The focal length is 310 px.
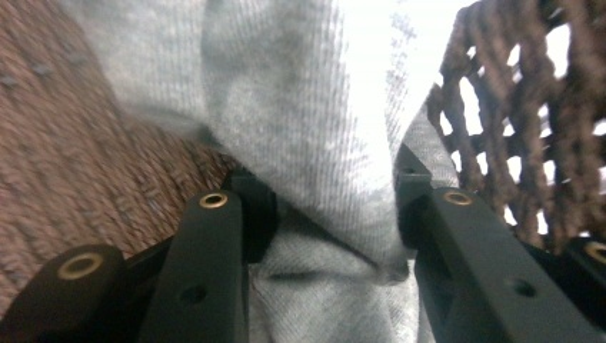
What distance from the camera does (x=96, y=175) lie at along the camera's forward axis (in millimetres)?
114

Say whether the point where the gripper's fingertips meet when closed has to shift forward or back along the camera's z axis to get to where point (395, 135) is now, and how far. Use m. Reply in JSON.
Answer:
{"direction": "back", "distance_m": 0.028}

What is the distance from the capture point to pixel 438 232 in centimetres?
6.8

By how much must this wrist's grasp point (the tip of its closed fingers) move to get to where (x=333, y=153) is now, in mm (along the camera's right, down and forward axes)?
(2, 1, -39)

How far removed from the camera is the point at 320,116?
66mm

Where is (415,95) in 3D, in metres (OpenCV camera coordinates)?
(0.028, -0.019, 0.078)

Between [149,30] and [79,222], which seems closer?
[149,30]

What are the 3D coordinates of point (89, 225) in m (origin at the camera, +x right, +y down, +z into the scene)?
(-0.080, 0.020, 0.114)

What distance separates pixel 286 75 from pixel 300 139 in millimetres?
14

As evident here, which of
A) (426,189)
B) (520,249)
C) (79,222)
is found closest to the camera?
(520,249)

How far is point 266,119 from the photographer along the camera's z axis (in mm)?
70

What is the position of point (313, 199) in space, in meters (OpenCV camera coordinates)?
(0.002, 0.006, 0.073)

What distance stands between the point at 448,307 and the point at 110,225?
0.116 meters

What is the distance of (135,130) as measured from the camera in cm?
11.5

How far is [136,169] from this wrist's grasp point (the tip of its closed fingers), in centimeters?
6.9

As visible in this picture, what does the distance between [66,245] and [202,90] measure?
0.087 m

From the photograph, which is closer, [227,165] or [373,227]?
[373,227]

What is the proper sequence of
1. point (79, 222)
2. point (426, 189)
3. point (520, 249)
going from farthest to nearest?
point (79, 222) → point (426, 189) → point (520, 249)

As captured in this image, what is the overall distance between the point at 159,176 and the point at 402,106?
0.093 m

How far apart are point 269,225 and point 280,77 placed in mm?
39

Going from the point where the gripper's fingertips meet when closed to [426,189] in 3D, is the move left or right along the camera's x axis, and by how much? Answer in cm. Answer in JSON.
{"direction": "right", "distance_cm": 2.9}

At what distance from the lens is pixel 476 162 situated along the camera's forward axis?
0.528 ft

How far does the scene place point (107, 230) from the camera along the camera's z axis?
0.116 metres

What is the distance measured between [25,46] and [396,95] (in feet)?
0.399

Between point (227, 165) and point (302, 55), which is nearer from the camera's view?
point (302, 55)

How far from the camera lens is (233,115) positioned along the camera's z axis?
0.074 metres

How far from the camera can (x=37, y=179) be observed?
108 millimetres
